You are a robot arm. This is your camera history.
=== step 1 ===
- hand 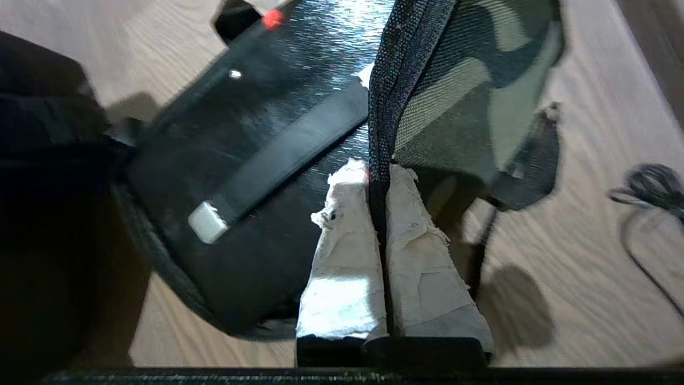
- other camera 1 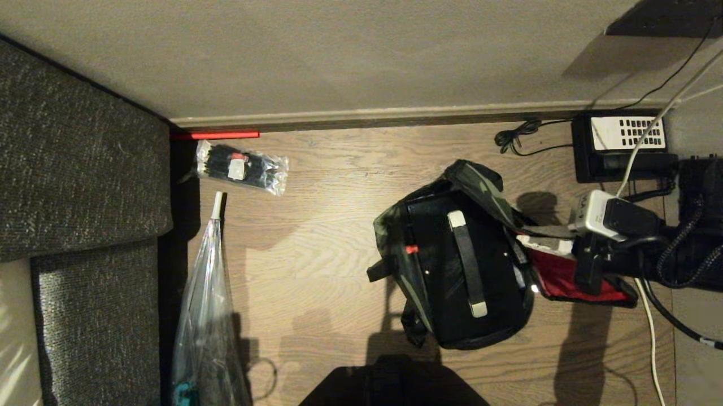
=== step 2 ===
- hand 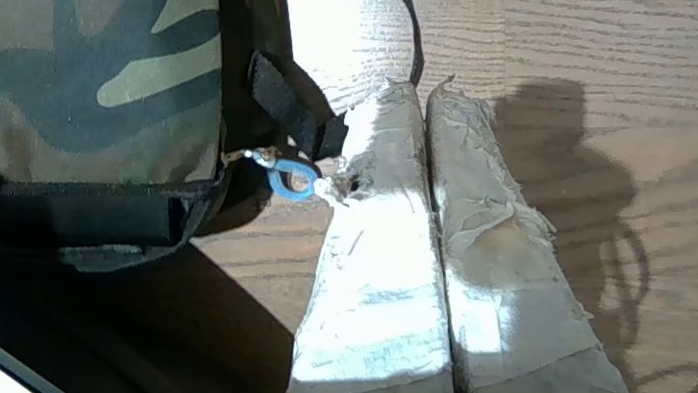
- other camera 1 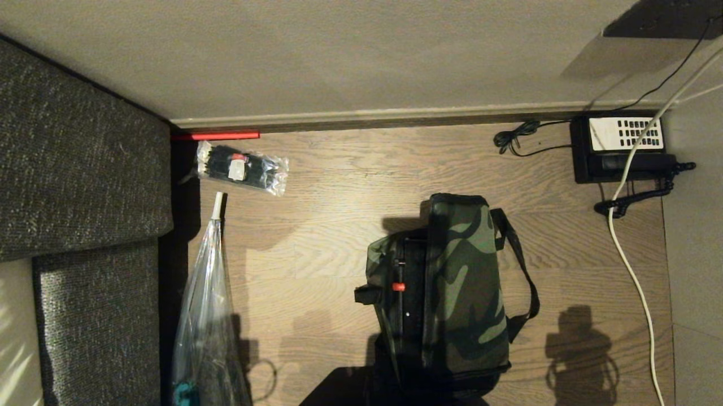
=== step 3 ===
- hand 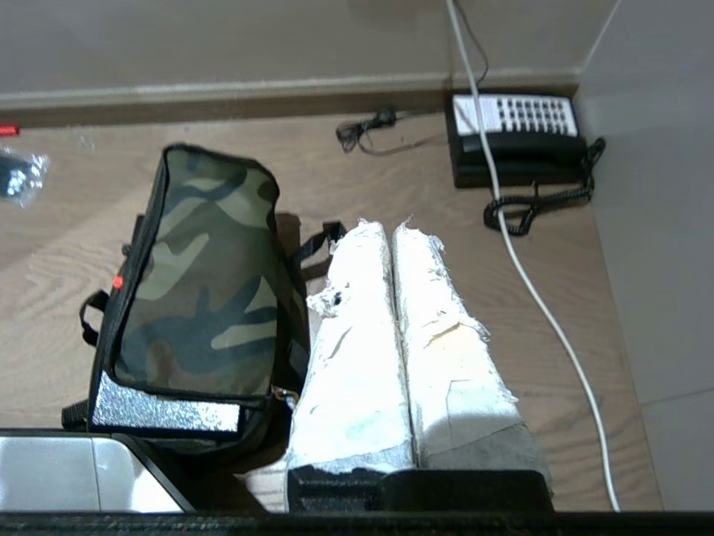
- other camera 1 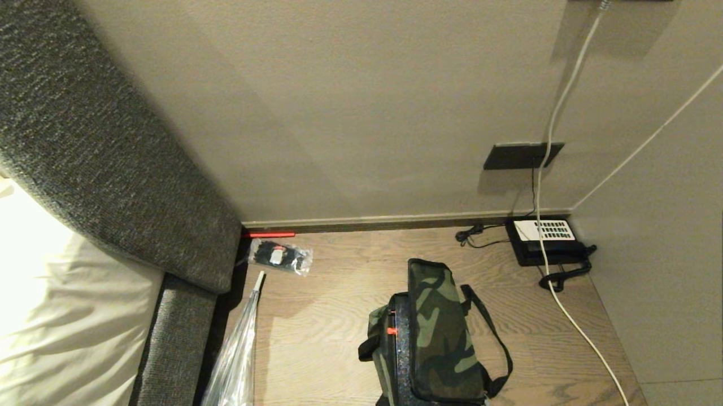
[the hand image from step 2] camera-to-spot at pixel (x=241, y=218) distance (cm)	55.7
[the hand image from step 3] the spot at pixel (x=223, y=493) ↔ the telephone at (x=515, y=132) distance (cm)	66.8
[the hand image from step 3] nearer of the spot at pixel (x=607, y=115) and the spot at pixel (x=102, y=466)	spot at pixel (x=102, y=466)
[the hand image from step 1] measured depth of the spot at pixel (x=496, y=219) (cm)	37.1
